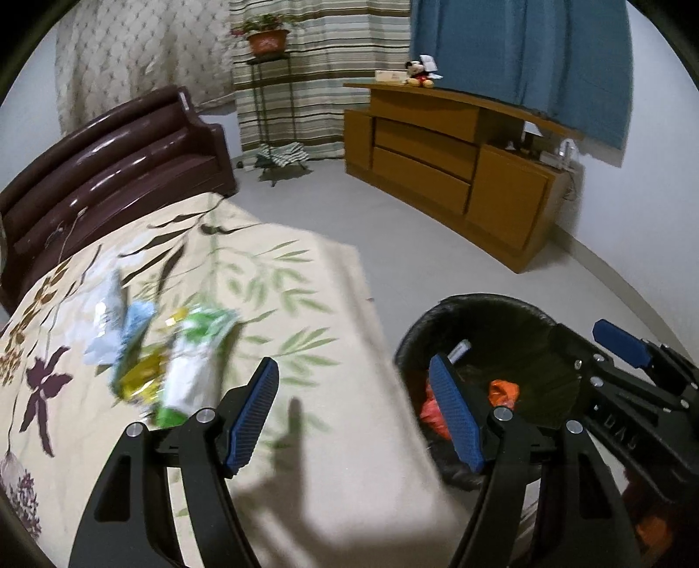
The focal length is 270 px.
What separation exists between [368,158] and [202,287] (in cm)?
157.1

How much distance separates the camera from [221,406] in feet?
0.25

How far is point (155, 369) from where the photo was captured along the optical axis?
0.14 m

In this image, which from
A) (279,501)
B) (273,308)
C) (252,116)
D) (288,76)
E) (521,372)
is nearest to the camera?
(279,501)

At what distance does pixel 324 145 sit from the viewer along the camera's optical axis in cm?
192.8

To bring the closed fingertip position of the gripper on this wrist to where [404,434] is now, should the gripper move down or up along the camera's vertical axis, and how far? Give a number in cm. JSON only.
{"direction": "down", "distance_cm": 4.1}

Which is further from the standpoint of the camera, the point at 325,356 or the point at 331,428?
the point at 325,356

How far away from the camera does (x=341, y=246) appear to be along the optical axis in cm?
26.6

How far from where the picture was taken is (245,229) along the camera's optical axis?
26.8cm

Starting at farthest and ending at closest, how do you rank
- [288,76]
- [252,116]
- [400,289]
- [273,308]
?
1. [252,116]
2. [288,76]
3. [400,289]
4. [273,308]

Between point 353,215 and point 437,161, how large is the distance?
0.53 meters

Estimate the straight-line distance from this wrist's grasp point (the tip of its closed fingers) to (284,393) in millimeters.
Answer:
44

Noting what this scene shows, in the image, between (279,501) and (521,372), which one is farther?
(521,372)

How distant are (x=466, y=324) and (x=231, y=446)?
33.5 centimetres

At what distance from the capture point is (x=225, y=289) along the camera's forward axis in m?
0.20

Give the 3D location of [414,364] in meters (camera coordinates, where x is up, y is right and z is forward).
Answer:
(-0.084, 0.073, 0.307)

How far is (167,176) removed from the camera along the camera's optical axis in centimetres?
125.0

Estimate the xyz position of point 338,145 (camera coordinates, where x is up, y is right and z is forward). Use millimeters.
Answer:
(1213, -122, 1960)

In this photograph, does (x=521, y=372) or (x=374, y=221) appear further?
(x=374, y=221)

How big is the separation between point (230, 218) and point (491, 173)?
1.02 m

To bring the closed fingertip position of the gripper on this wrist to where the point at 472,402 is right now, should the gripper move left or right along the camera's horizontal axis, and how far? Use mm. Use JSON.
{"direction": "right", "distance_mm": 39}

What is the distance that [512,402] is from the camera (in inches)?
11.19

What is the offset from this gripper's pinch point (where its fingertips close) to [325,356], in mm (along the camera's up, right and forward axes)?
(-2, -16, 24)

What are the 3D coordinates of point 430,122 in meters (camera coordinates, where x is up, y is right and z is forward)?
(0.776, 0.351, 1.004)

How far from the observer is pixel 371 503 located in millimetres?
99

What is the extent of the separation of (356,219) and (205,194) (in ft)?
3.44

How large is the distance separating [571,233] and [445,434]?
4.998ft
